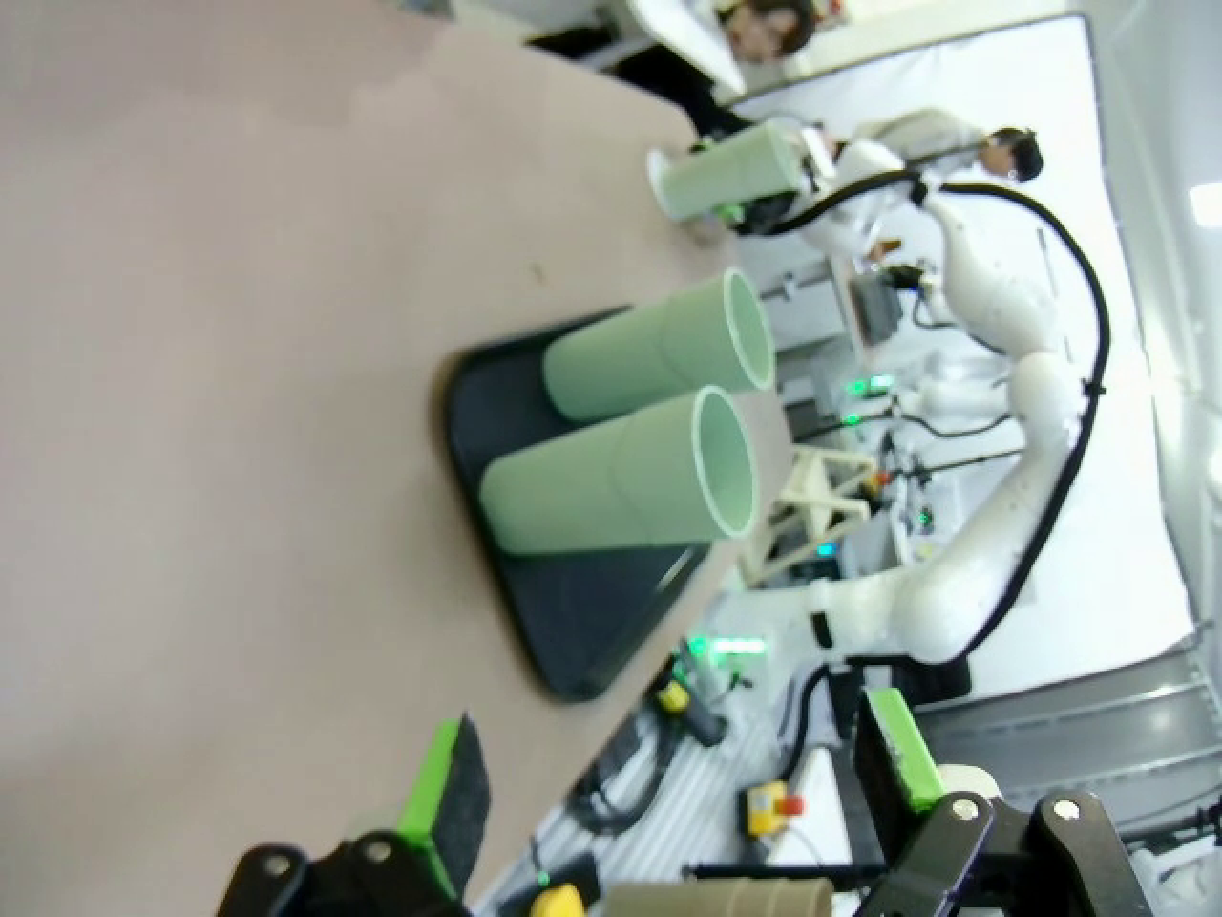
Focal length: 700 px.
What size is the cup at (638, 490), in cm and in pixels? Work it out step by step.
Physical span ≈ 17.0 cm
Edge pixels: (495, 539), (750, 452)
Span in the image = √((750 - 495)² + (539 - 452)²) = 269 px
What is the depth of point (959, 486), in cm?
248.6
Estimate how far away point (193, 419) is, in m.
0.282
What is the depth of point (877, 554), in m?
2.575
